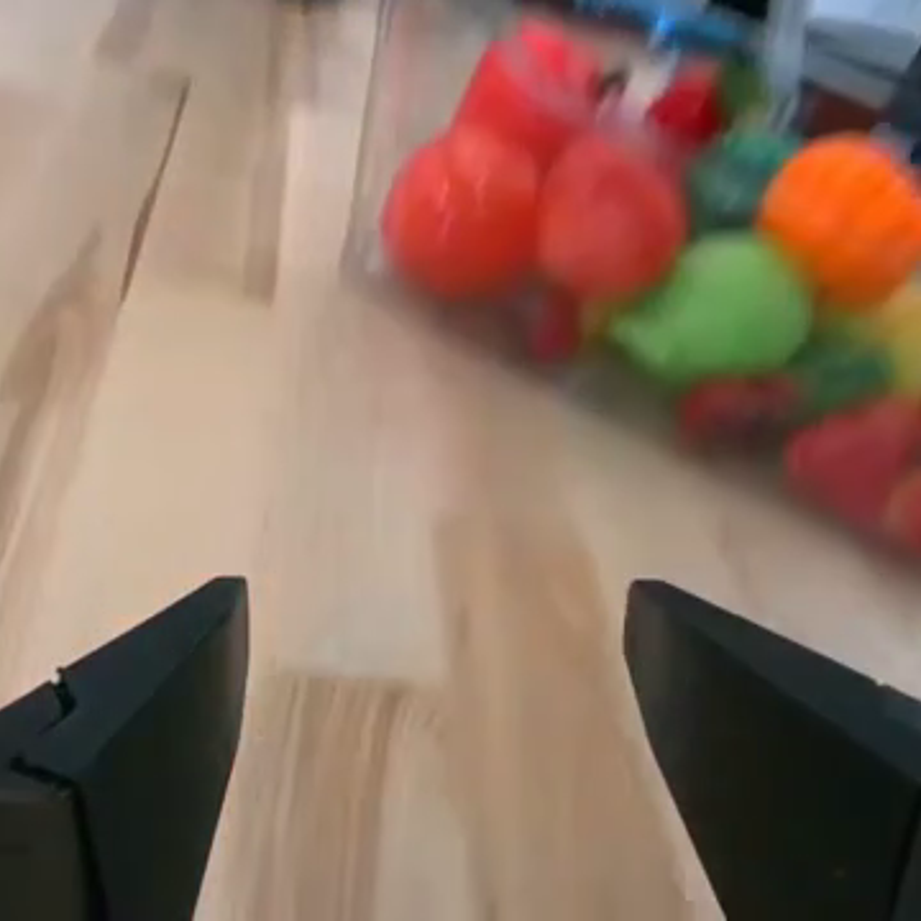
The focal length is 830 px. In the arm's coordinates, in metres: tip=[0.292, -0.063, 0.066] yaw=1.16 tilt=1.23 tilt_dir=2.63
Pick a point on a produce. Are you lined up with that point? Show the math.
Produce: pixel (694, 257)
Going straight down, the gripper lands at: (322, 837)
Offset right in the picture ≈ 0.094 m
Offset up in the picture ≈ 0.161 m
Picture right, in the arm's axes = (cos(yaw), sin(yaw)) = (cos(1.16), sin(1.16)) = (0.399, 0.917)
Picture up, in the arm's axes = (-sin(yaw), cos(yaw)) = (-0.917, 0.399)
Move = offset right × picture right + offset up × picture up = 0.094 × (0.399, 0.917) + 0.161 × (-0.917, 0.399) = (-0.110, 0.150) m
Goal = tip + move = (0.292, -0.063) + (-0.110, 0.150) = (0.182, 0.087) m
Distance to move = √((-0.110)² + 0.150²) = 0.186 m
Lined up (within 0.02 m)? 0.186 ≥ 0.02, so no
